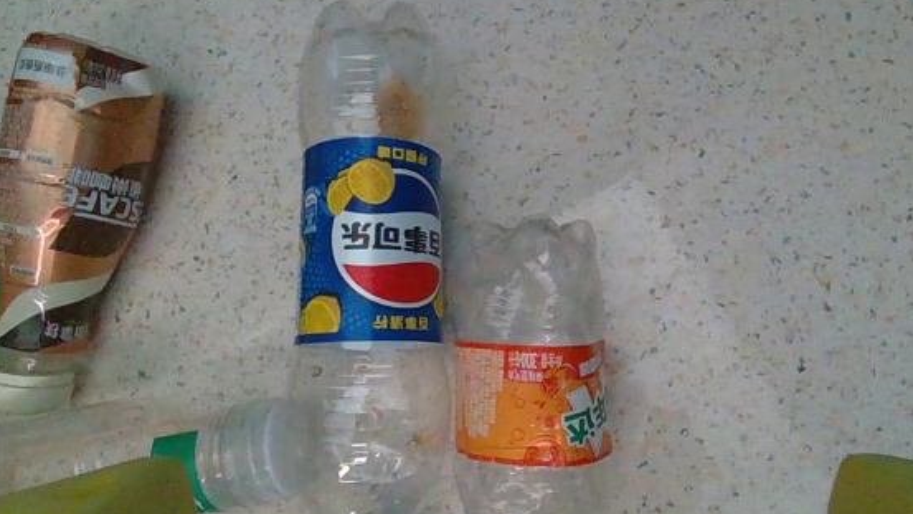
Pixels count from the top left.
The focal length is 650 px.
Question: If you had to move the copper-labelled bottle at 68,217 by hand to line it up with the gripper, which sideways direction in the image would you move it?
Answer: right

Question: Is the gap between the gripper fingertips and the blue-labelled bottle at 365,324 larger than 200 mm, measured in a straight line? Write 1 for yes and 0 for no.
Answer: 0

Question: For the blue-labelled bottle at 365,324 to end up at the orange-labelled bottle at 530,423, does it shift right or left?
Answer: right

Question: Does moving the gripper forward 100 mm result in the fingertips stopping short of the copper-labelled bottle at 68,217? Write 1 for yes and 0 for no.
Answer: 1

